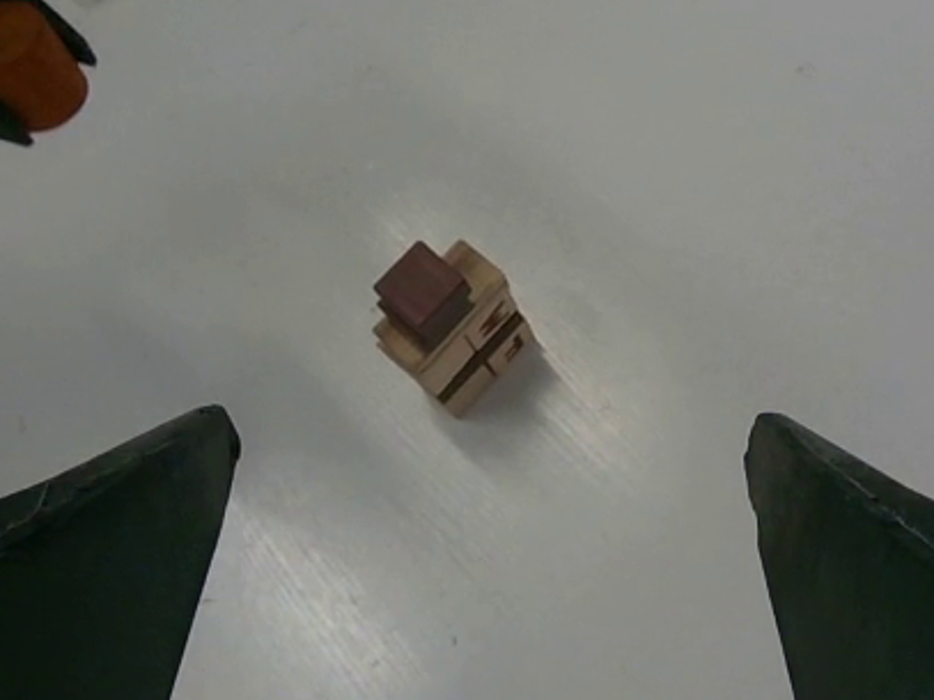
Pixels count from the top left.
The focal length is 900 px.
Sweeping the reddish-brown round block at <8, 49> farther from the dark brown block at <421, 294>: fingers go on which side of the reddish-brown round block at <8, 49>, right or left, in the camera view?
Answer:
right
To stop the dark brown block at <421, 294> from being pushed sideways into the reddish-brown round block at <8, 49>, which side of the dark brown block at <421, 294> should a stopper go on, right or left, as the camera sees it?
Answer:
left
